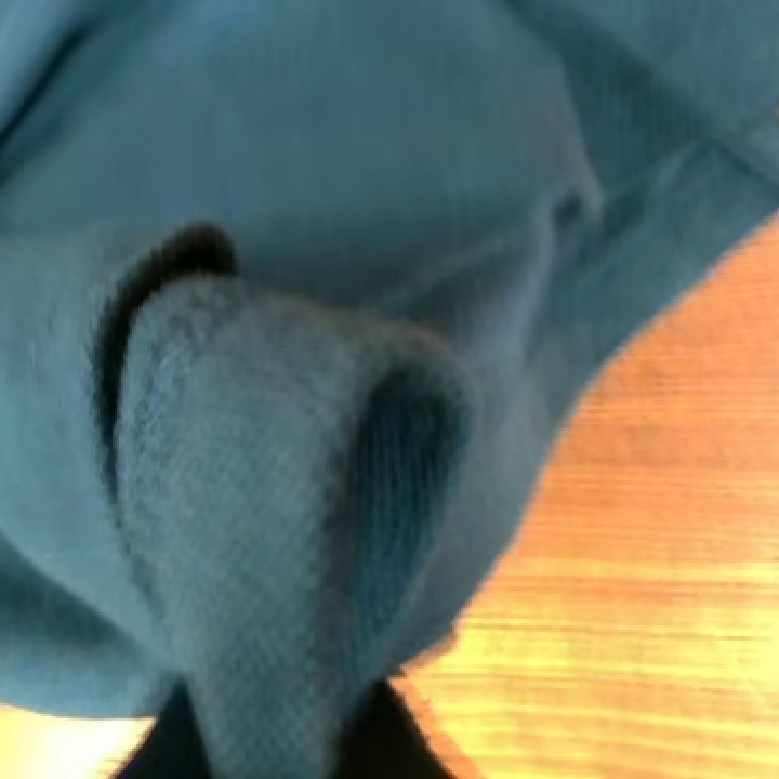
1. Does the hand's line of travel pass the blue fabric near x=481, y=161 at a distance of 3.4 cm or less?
no
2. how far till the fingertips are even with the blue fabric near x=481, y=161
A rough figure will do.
12 cm
